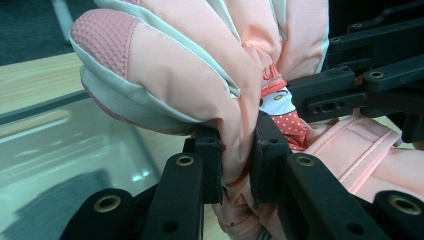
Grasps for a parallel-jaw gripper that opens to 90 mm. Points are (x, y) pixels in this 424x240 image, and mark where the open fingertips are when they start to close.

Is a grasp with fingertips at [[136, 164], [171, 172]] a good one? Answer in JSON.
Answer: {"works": true}

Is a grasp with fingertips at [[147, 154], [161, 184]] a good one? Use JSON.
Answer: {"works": false, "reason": "slips"}

